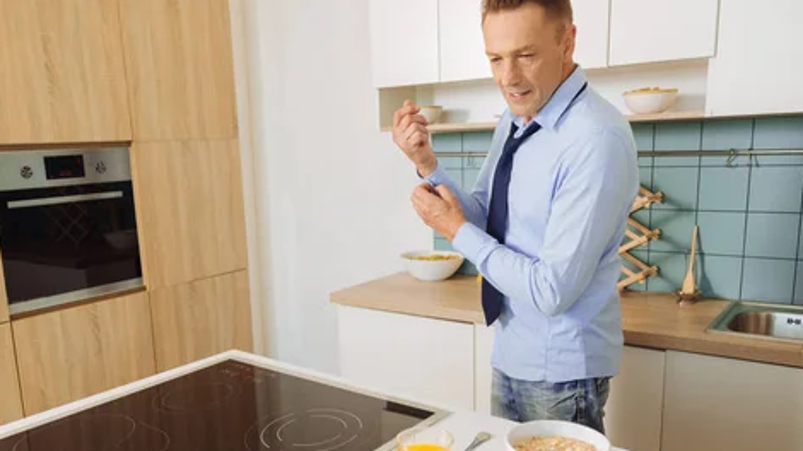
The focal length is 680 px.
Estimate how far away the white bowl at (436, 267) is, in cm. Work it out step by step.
Endpoints: (401, 258), (463, 258)
Real size: about 24.8 cm
Size in the image = 463 - 401 = 62 px
Depth = focal length * real size / size in the image = 680 * 24.8 / 62 = 272.0 cm
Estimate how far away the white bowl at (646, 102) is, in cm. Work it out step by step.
Endpoints: (623, 100), (677, 97)
Real size: about 16.4 cm
Size in the image = sqrt((677 - 623)^2 + (100 - 97)^2) = 54 px
Depth = focal length * real size / size in the image = 680 * 16.4 / 54 = 206.5 cm
